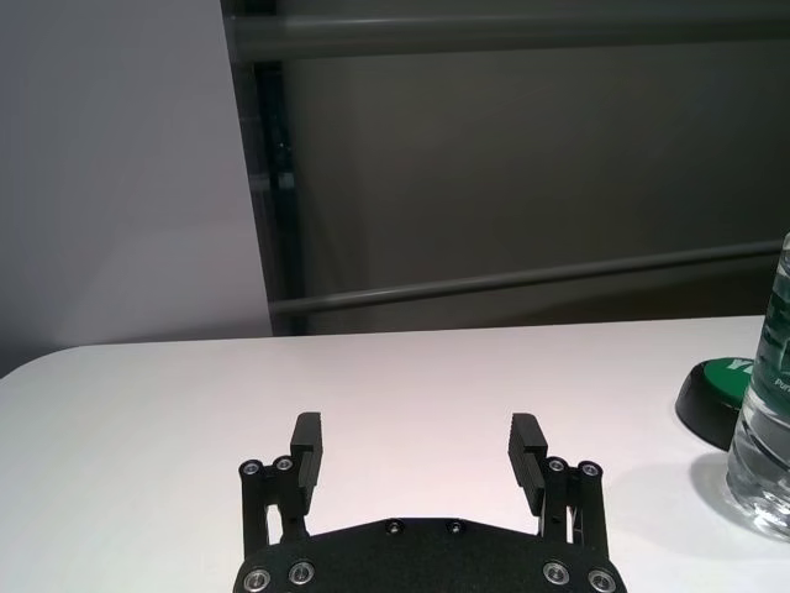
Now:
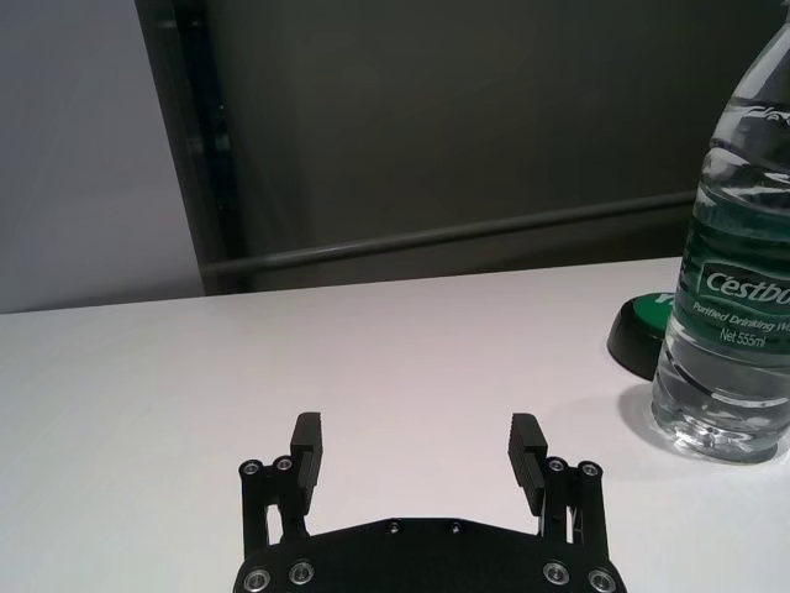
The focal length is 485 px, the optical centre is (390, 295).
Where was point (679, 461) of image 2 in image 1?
[761, 541]
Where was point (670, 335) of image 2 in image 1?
[748, 406]
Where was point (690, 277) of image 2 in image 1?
[771, 351]
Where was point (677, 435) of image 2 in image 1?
[756, 512]
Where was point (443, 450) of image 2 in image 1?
[508, 507]
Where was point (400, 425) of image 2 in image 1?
[464, 478]
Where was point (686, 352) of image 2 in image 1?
[764, 425]
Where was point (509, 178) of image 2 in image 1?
[566, 226]
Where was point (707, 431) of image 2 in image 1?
[788, 511]
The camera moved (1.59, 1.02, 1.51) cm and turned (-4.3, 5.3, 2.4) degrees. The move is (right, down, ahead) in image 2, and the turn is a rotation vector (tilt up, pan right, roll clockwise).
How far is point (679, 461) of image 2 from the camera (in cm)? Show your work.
Match in image 1: (761, 541)
Lens distortion: small
With the camera's turn undone = (761, 541) rotated by (4.3, -5.3, -2.4) degrees = (692, 470)
Disparity in x = 692 − 679 = 13 px
Pixels from centre = 692 − 390 = 302 px
Depth = (focal length × move right − pixels from centre × move ahead) / disparity = (485 × 1.59 − 302 × 1.51) / 13 = (771.15 − 456.02) / 13 = 315.13 / 13 = 24.2 cm
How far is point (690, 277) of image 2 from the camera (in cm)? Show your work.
Match in image 1: (771, 351)
Lens distortion: small
With the camera's turn undone = (771, 351) rotated by (4.3, -5.3, -2.4) degrees = (703, 298)
Disparity in y = 298 − 277 = 21 px
Pixels from centre = 298 − 295 = 3 px
Depth = (focal length × move down − pixels from centre × move ahead) / disparity = (485 × 1.02 − 3 × 1.51) / 21 = (494.7 − 4.53) / 21 = 490.17 / 21 = 23.3 cm
